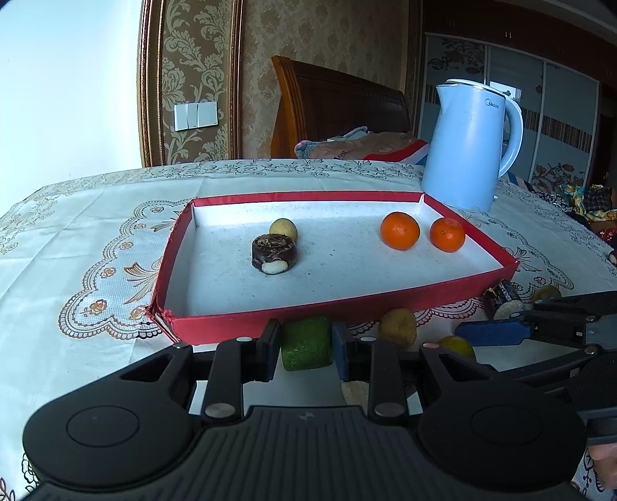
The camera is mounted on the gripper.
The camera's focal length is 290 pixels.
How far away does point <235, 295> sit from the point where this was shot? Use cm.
Around 22 centimeters
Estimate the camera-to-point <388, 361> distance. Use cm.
Around 8 centimeters
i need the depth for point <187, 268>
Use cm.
Around 25 centimeters
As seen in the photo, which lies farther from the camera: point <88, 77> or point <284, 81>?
Point <284, 81>
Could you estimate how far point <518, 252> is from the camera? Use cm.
Around 32 centimeters
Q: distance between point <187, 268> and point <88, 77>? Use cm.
Around 78 centimeters
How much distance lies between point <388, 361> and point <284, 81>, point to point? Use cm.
Around 127 centimeters
